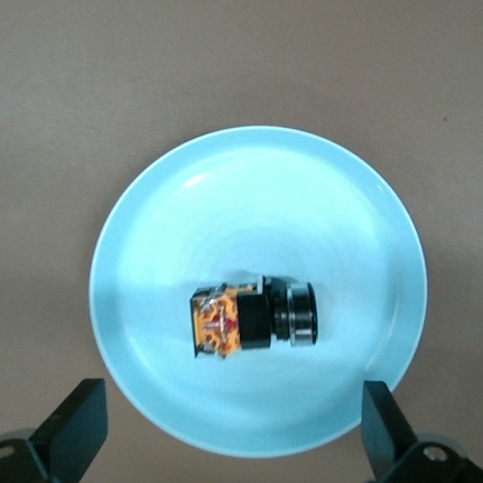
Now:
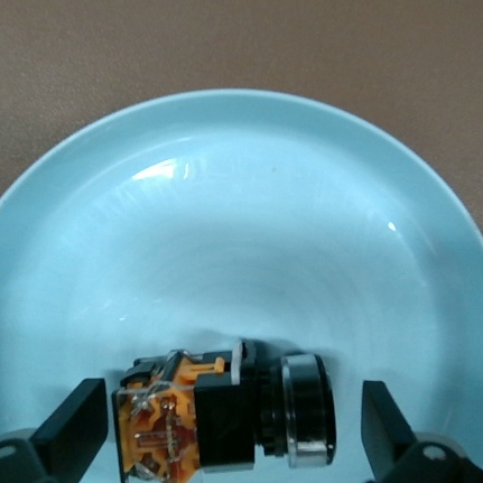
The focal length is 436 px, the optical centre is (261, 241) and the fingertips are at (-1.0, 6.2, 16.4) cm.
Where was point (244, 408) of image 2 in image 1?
[264, 311]
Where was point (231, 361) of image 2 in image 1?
[256, 286]
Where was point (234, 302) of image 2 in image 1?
[258, 252]
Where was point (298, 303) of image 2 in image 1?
[297, 253]
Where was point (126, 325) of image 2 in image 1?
[192, 266]
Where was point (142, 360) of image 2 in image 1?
[202, 287]
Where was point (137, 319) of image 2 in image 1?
[198, 263]
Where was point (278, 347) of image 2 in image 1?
[284, 280]
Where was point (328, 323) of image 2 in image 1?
[316, 265]
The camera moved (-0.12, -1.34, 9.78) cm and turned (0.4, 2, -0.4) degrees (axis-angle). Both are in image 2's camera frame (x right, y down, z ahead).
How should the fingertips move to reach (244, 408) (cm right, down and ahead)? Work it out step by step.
Same point in image 1: (264, 311)
Lens distortion: small
Corrected for the turn = (264, 311) rotated by (-0.4, -2, 0.4) degrees = (248, 314)
Disparity in y = 314 - 408 = -94 px
Pixels from centre = 314 - 241 = 73 px
Depth = (focal length * move down - pixels from centre * move ahead) / disparity = (436 * (-1.34) - 73 * 9.78) / (-94) = (-584.24 - 713.94) / (-94) = -1298.18 / (-94) = 13.8 cm
Right of the camera = (x - centre x) * depth / focal length = (244 - 261) * 13.8 / 436 = -0.5 cm
Down from the camera = (y - centre y) * depth / focal length = (408 - 241) * 13.8 / 436 = 5.3 cm
From the fingertips = (right, down, depth) - fingertips = (-0.5, 5.3, 13.8) - (-1.0, 6.2, 16.4) = (0.5, -0.9, -2.6) cm
Between the fingers? maybe
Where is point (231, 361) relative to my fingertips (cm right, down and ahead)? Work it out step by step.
Same point in image 1: (256, 286)
Lens distortion: small
Corrected for the turn = (256, 286) rotated by (-0.4, -2, 0.4) degrees = (240, 289)
Disparity in y = 289 - 361 = -72 px
Pixels from centre = 289 - 241 = 48 px
Depth = (focal length * move down - pixels from centre * move ahead) / disparity = (436 * (-1.34) - 48 * 9.78) / (-72) = (-584.24 - 469.44) / (-72) = -1053.68 / (-72) = 14.6 cm
Right of the camera = (x - centre x) * depth / focal length = (231 - 261) * 14.6 / 436 = -1.0 cm
Down from the camera = (y - centre y) * depth / focal length = (361 - 241) * 14.6 / 436 = 4.0 cm
From the fingertips = (right, down, depth) - fingertips = (-1.0, 4.0, 14.6) - (-1.0, 6.2, 16.4) = (0.0, -2.2, -1.8) cm
Between the fingers? no
